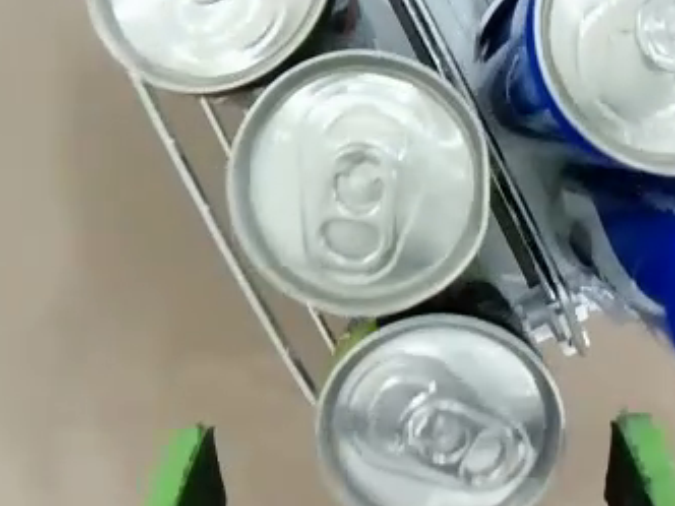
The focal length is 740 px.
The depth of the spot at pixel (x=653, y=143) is 118 mm.
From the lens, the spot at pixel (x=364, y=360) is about 148 mm away.
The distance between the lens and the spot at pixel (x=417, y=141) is 140 mm.
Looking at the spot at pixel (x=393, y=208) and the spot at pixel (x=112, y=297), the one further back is the spot at pixel (x=112, y=297).
